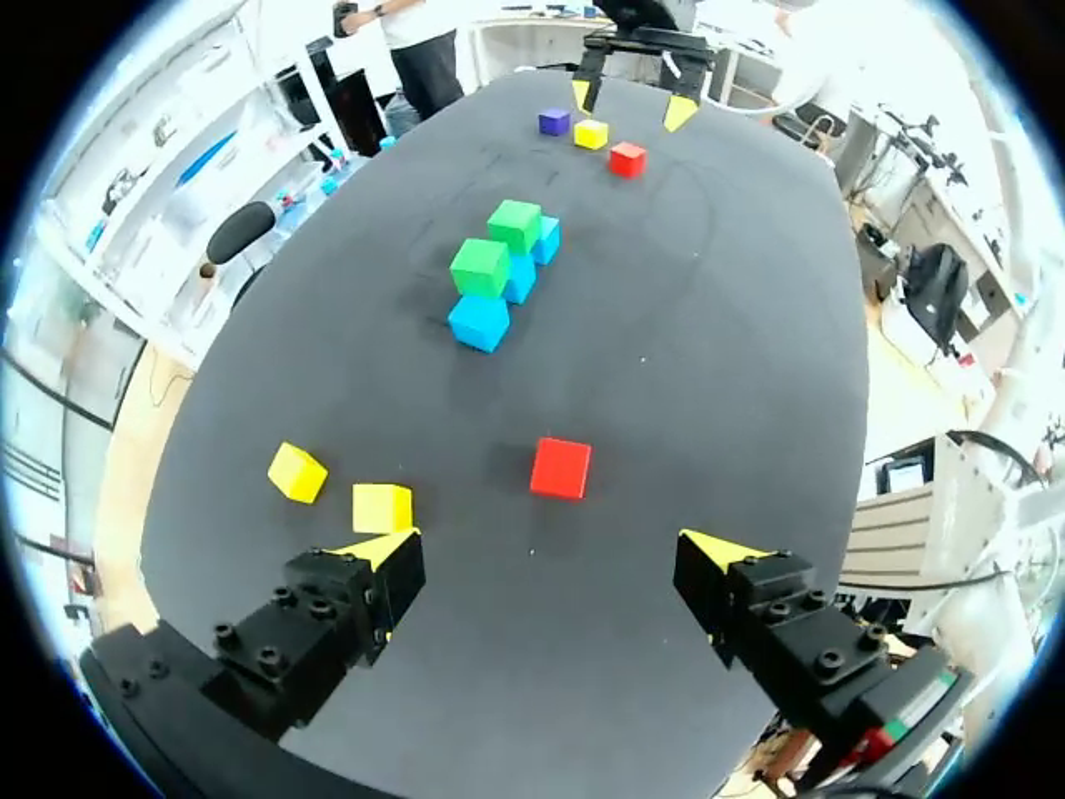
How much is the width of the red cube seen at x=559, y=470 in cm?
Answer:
2.9cm
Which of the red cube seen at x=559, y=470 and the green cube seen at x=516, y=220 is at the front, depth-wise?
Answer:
The red cube
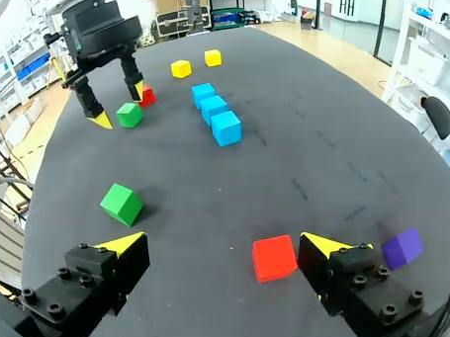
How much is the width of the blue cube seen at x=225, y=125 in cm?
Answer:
3.5cm
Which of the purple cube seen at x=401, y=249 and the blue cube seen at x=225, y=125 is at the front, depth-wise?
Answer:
The purple cube
